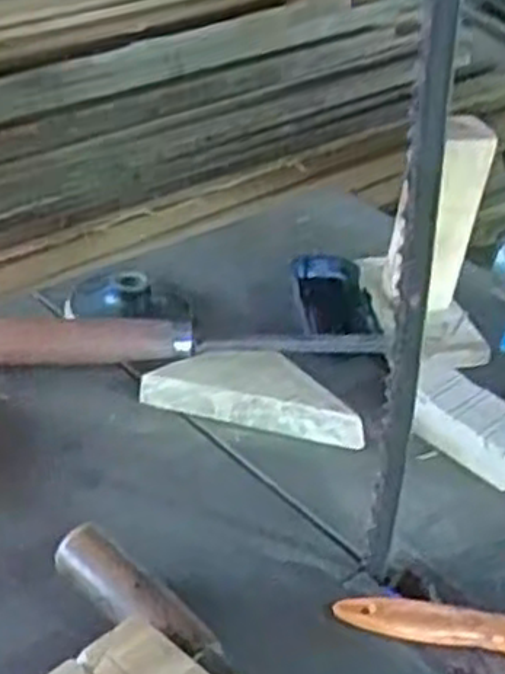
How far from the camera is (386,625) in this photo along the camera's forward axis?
1.704 feet

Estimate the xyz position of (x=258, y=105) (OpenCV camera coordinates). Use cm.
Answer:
(0.8, -39.5, 185.1)

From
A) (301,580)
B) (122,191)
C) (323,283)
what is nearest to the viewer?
(301,580)

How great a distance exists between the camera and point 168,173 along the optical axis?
69.33 inches

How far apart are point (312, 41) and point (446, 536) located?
143.8 cm

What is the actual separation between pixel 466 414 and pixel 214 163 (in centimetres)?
122.3

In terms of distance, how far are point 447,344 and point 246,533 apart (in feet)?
0.76

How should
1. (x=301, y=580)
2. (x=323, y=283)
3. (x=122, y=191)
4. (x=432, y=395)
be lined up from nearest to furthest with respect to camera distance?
(x=301, y=580), (x=432, y=395), (x=323, y=283), (x=122, y=191)

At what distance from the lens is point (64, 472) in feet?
1.99

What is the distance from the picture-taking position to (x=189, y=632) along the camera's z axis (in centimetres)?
47.5

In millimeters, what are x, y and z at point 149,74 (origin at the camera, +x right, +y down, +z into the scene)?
(-169, -415, 1711)

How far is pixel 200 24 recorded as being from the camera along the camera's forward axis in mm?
1746

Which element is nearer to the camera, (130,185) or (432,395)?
(432,395)

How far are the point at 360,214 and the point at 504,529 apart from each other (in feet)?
1.17

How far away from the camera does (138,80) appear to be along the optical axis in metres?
1.70

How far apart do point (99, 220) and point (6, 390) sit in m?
1.06

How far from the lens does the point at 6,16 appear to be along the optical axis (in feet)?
5.21

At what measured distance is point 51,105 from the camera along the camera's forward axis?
163.6 cm

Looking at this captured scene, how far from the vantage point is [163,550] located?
560 mm

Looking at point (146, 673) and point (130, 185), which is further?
point (130, 185)

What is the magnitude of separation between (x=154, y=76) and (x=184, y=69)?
0.05 meters

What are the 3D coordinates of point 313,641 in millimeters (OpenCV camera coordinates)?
(33, 161, 519)

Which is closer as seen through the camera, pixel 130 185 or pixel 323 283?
pixel 323 283
